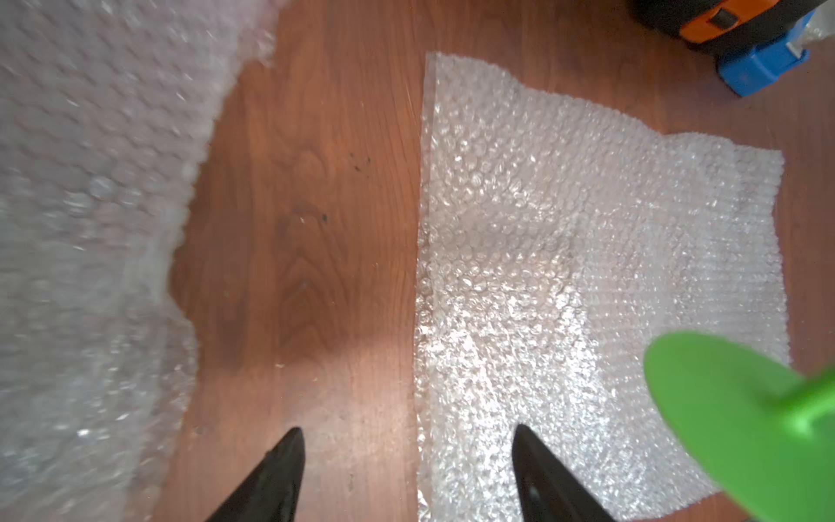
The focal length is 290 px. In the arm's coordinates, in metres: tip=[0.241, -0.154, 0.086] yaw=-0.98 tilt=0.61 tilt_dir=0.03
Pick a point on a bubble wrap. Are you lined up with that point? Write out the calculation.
Bubble wrap: pixel (596, 236)
Where the gripper would land, going straight down: (367, 368)
Gap right in the image ≈ 0.170 m
Gap up in the image ≈ 0.075 m
Image right, in the arm's axes = (cos(yaw), sin(yaw)) = (cos(-0.98), sin(-0.98)) = (0.557, -0.830)
Image up, in the arm's axes = (-sin(yaw), cos(yaw)) = (0.830, 0.557)
Move = gap right × image right + gap up × image up = 0.170 × (0.557, -0.830) + 0.075 × (0.830, 0.557) = (0.157, -0.099) m
Goal = tip + move = (0.241, -0.154) + (0.157, -0.099) = (0.398, -0.253) m
Distance to move = √(0.157² + (-0.099)²) = 0.186 m
Lined up (within 0.02 m)? 0.186 ≥ 0.02, so no
